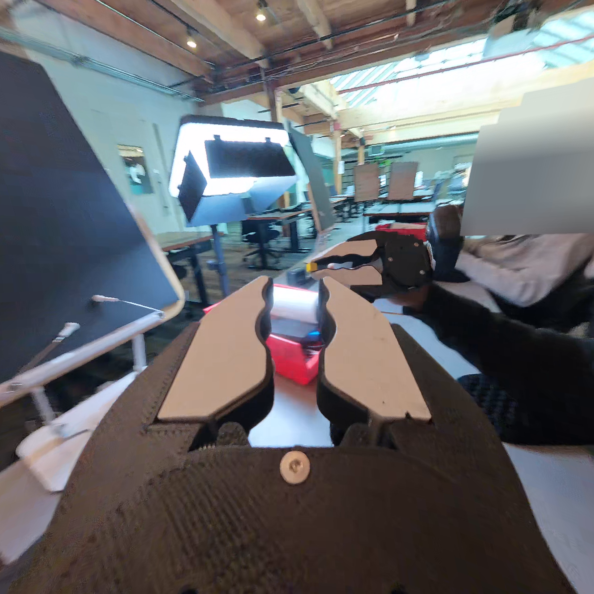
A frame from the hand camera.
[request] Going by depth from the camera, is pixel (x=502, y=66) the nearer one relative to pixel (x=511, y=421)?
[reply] No
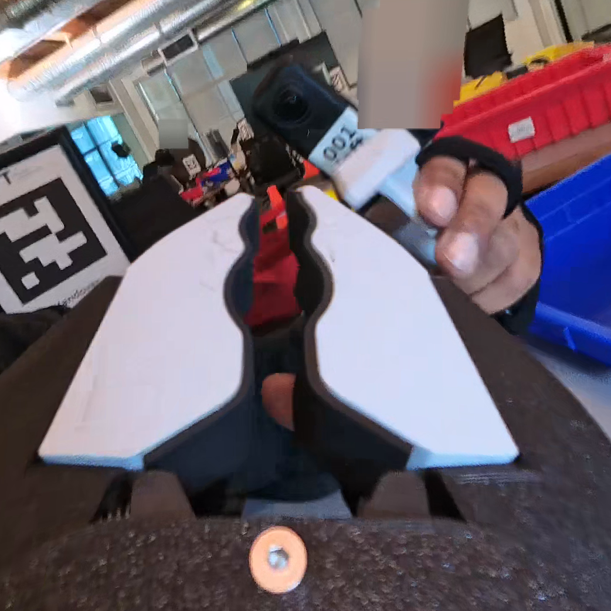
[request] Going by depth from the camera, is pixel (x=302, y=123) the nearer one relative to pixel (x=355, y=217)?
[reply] No
